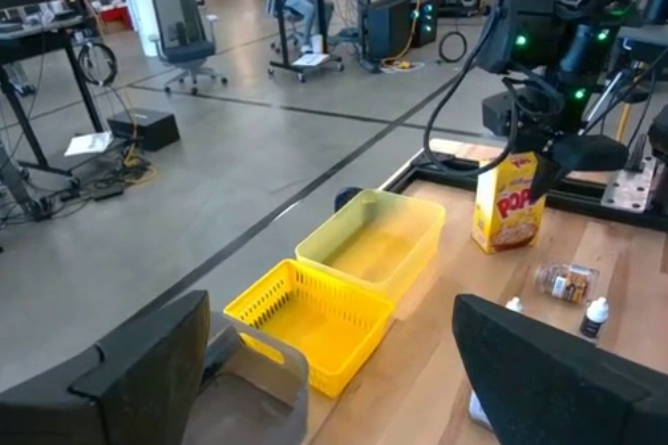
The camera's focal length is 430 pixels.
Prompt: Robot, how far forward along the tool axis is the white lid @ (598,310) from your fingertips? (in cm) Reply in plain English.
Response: The axial distance from the jaws to the white lid @ (598,310) is 28.5cm.

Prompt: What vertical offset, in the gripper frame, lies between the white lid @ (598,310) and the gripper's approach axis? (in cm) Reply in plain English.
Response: The up/down move of the end effector in its own frame that lines it up with the white lid @ (598,310) is 16.4cm down.

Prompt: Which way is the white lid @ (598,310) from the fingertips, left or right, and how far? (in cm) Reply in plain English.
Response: I need to move sideways to line up with the white lid @ (598,310), and the move is 29.8cm right.

